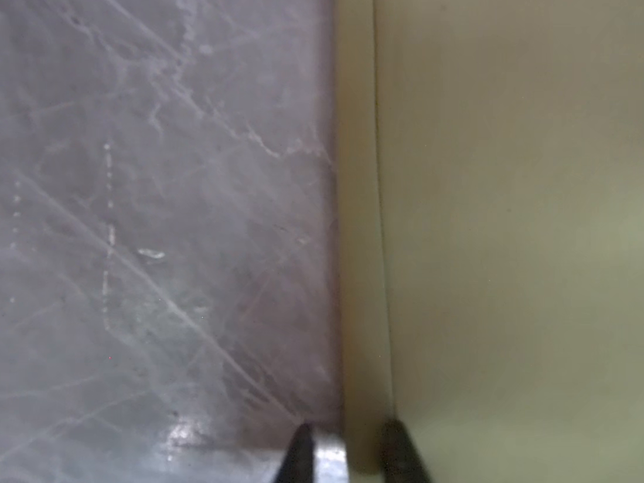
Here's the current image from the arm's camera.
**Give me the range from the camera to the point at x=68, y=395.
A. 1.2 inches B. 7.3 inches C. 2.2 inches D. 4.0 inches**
D

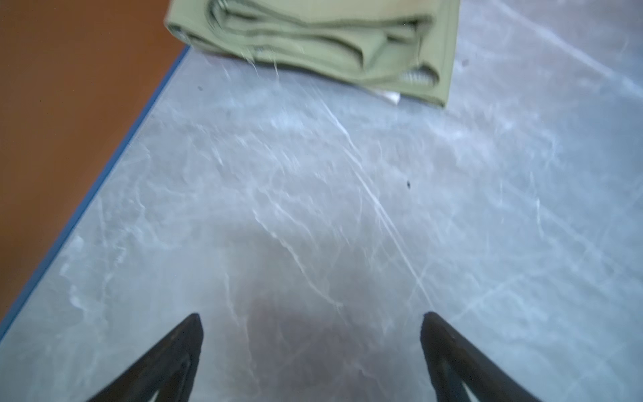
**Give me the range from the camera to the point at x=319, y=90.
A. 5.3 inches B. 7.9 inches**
B

